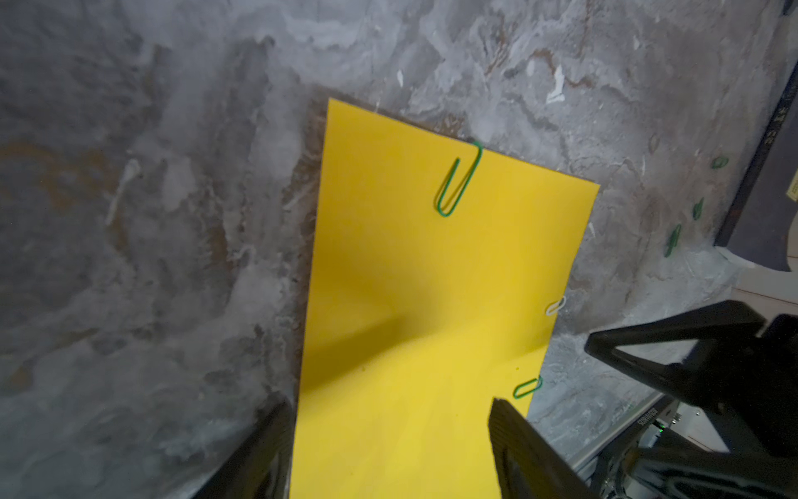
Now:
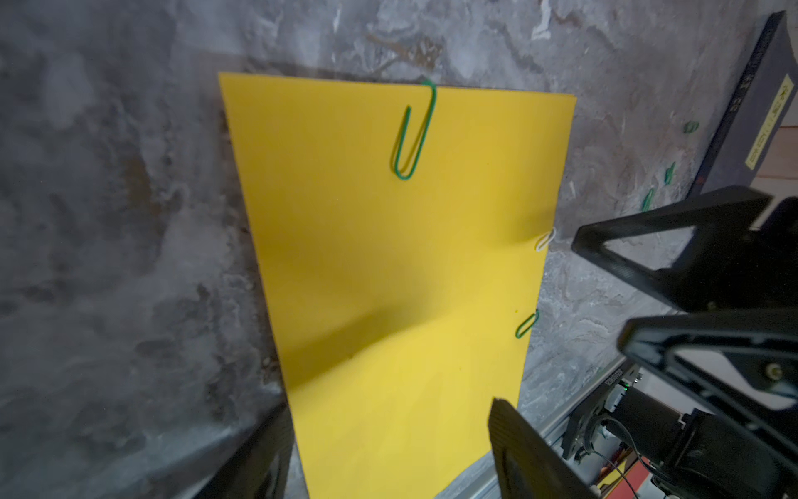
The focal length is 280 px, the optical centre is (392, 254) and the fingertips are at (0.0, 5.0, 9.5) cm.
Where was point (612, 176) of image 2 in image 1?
[633, 215]
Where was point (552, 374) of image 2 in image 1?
[577, 410]
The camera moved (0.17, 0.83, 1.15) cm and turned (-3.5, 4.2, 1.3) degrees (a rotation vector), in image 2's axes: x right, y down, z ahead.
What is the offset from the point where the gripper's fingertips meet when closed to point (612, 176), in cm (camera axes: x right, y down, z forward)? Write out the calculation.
Same point in image 1: (633, 215)
Lens distortion: small, but non-square pixels can throw off triangulation
Estimated depth ≈ 17.8 cm
Right of the camera ≈ 14.0 cm
Down from the camera ≈ -4.7 cm
Offset = (right, down, depth) − fingertips = (14.0, -4.7, 17.8) − (0.0, 5.0, 9.5) = (14.0, -9.7, 8.3) cm
Between the fingers? no
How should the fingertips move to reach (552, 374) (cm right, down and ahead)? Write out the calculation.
Same point in image 1: (577, 410)
Lens distortion: small
Corrected for the turn = (577, 410) rotated by (3.5, -4.2, -1.3) degrees = (547, 379)
Parallax in x = 547 − 552 = -5 px, too small to triangulate
Estimated depth ≈ 23.1 cm
Right of the camera ≈ 13.3 cm
Down from the camera ≈ 9.2 cm
Offset = (right, down, depth) − fingertips = (13.3, 9.2, 23.1) − (0.0, 5.0, 9.5) = (13.3, 4.2, 13.6) cm
Between the fingers? no
